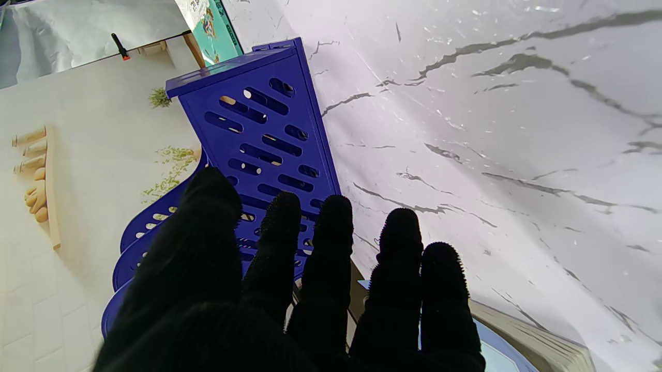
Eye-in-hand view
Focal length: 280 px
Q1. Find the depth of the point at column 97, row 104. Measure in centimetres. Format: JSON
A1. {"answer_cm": 89.8}

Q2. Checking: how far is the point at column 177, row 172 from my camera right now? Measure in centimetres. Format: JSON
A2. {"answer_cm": 75.1}

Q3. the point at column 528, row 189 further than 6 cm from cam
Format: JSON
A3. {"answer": true}

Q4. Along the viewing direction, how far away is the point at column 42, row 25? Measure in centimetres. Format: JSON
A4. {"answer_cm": 209.0}

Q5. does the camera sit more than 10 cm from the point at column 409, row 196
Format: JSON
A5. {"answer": true}

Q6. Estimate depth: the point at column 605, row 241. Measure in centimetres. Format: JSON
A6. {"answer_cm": 10.8}

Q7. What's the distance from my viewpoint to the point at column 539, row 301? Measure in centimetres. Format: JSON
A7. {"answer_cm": 15.0}

